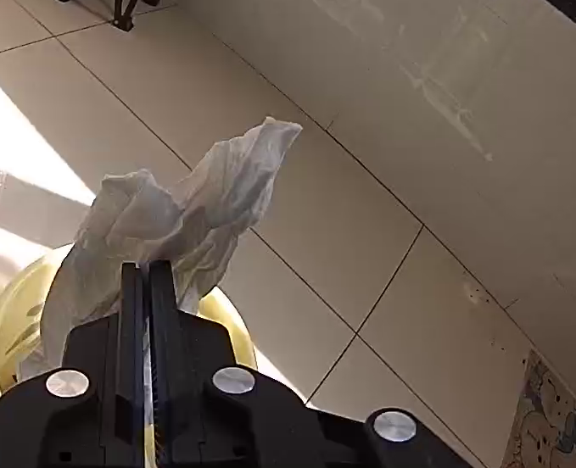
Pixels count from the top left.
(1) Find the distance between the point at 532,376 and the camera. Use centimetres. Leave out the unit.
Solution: 107.3
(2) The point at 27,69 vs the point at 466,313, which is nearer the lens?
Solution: point at 27,69
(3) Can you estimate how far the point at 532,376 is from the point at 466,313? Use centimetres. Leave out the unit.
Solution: 24.8
